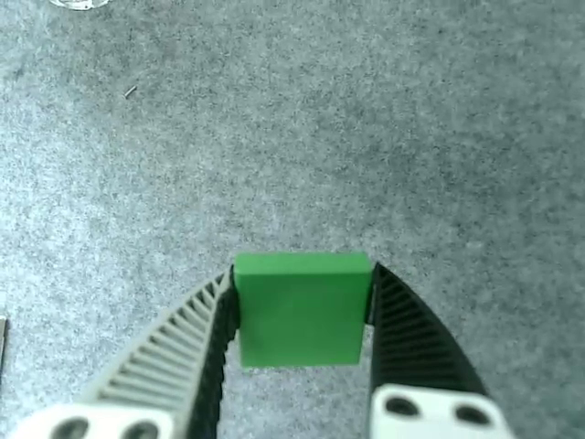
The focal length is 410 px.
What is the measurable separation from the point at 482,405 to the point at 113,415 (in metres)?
0.064

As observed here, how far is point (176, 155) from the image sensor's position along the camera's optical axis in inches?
9.49

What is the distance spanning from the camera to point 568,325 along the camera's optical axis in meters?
0.213

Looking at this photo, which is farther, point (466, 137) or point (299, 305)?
point (466, 137)

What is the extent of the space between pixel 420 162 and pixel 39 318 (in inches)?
9.33

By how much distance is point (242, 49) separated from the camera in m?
0.236

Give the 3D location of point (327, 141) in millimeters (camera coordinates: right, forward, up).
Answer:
(24, 228, 41)

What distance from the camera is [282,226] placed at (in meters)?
0.227

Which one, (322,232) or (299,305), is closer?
(299,305)

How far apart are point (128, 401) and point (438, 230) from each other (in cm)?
17.1

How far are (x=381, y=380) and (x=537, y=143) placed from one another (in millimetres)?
184

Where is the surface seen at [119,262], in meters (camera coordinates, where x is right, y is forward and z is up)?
(-0.096, 0.244, -0.027)

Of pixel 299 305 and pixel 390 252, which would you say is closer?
pixel 299 305

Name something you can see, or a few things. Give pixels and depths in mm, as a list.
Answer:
- green square [301,310]: 120 mm

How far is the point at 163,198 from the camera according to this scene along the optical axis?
242 mm

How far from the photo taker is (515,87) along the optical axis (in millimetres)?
216

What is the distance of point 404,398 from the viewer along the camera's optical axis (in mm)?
75

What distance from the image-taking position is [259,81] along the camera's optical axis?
0.235m
